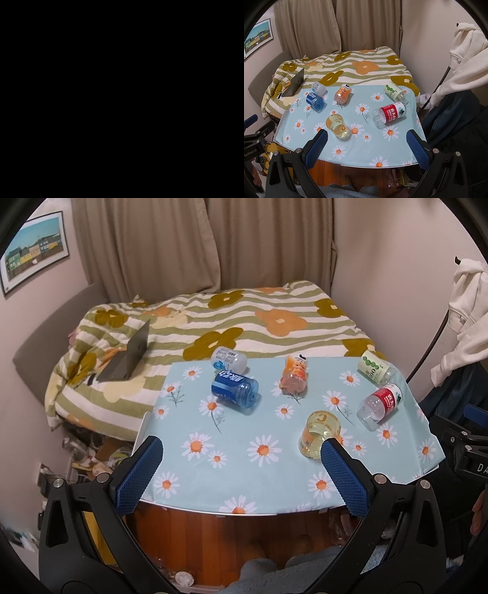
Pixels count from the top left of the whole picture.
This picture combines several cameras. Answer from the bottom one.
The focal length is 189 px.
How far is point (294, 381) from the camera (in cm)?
40.0
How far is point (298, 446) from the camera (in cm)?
33.8
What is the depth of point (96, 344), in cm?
89.7
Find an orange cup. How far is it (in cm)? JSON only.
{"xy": [294, 377], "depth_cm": 39.5}
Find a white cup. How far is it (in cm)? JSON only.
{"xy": [229, 359], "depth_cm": 44.8}
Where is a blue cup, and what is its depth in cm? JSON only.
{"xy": [234, 388], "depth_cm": 38.3}
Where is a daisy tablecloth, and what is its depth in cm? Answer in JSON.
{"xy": [244, 472], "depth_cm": 31.7}
